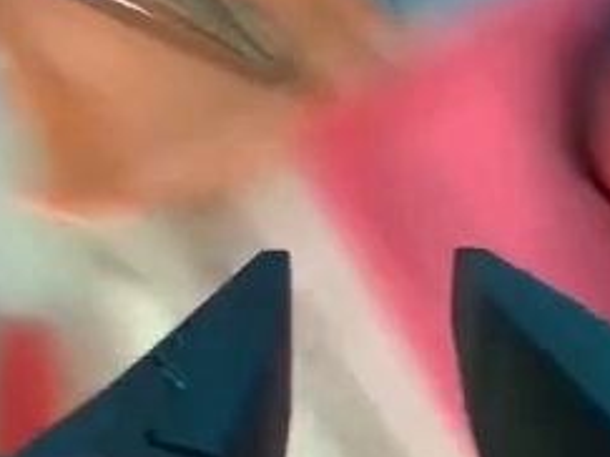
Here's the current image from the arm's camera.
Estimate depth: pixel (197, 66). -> 36.3 centimeters
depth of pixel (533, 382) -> 8.2 centimeters
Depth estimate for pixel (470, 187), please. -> 34.6 centimeters
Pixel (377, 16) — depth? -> 34.6 centimeters
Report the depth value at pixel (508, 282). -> 9.6 centimeters
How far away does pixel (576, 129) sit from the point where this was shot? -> 33.7 centimeters
